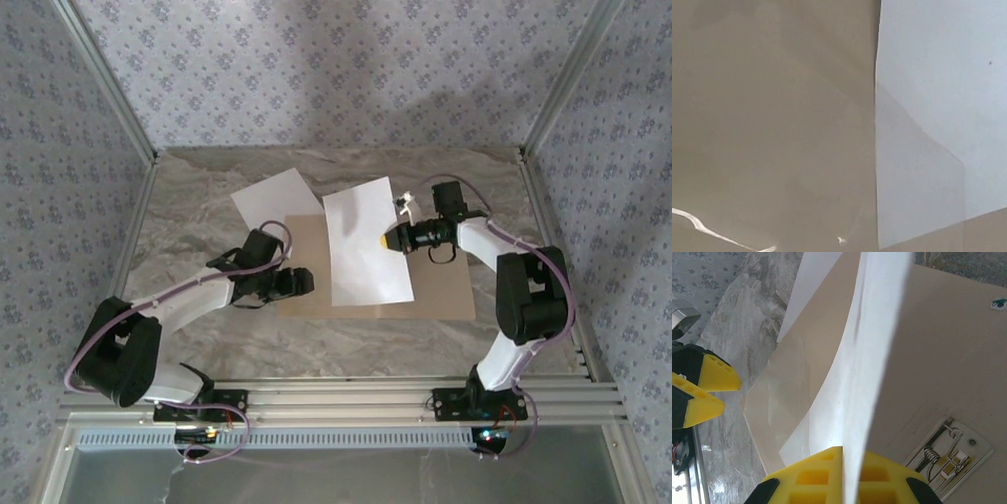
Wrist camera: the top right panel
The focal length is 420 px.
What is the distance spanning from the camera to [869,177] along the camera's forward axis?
0.173 meters

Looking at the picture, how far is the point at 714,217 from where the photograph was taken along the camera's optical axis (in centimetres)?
13.3

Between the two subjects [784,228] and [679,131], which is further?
[784,228]

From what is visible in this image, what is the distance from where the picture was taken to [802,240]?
156 mm

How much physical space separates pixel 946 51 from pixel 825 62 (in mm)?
65

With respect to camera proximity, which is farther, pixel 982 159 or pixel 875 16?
pixel 982 159

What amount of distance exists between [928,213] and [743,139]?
3.98 inches

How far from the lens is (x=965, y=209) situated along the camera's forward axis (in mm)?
214

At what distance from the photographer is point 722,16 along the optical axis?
5.12 inches

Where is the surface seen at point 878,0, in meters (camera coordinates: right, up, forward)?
(0.014, 0.048, 0.167)

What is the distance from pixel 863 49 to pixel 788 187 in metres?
0.060

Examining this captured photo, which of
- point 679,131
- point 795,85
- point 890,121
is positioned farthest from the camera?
point 890,121

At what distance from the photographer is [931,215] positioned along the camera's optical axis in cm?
19.9

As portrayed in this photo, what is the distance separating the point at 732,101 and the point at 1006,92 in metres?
0.148

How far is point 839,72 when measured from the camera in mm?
159

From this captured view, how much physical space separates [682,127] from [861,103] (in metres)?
0.071

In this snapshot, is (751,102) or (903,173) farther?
(903,173)

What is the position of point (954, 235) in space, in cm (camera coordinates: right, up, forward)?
(5.6, -5.4, 21.1)

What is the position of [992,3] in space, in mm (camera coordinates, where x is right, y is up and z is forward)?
(70, 56, 210)

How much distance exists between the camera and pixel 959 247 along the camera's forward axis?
21.5 cm

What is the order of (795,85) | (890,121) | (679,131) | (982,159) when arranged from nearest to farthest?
(679,131)
(795,85)
(890,121)
(982,159)

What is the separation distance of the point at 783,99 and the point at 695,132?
0.033m

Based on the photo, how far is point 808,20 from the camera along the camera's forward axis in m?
0.149
